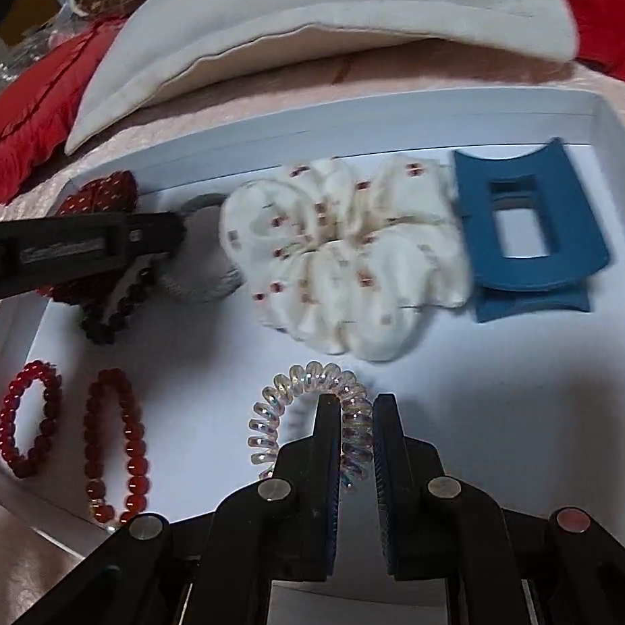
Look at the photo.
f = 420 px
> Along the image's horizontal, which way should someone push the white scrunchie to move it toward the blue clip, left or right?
Right
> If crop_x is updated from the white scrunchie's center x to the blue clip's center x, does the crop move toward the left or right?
Right
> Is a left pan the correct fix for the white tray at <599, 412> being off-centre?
No
